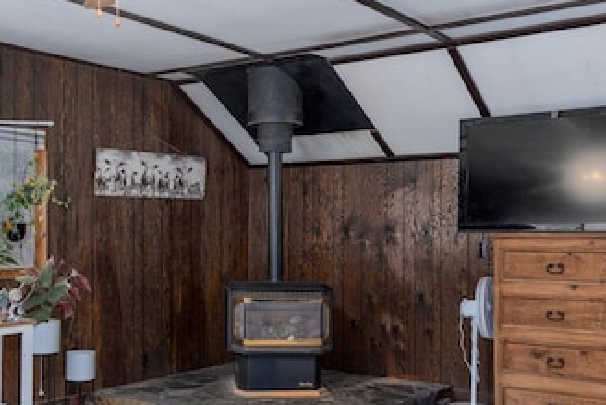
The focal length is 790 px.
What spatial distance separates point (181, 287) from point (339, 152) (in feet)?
5.02

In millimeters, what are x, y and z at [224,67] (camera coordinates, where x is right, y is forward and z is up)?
(-519, 5189, 883)

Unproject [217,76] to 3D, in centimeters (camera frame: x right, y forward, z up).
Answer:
(-59, 540, 86)

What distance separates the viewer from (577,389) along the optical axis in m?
4.45

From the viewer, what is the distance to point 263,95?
5.13 m

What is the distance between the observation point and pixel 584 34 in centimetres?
421

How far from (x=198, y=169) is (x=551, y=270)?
8.69ft

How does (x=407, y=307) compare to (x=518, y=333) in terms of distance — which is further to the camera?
(x=407, y=307)

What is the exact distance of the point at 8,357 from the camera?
4.54 meters

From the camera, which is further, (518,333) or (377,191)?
(377,191)

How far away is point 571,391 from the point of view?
4.47 metres

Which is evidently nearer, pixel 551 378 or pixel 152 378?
pixel 551 378

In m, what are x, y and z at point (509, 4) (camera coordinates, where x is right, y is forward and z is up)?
(0.97, 3.84, 0.94)

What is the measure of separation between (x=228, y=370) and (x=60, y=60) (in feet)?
8.27

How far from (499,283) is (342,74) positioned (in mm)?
1635

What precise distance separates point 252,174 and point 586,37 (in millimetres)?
2962

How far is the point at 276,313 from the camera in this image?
504 cm

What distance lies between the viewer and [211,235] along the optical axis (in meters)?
6.04

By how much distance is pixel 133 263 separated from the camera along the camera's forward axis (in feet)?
17.6

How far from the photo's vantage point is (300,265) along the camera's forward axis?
6.21 metres

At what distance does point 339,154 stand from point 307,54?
122cm
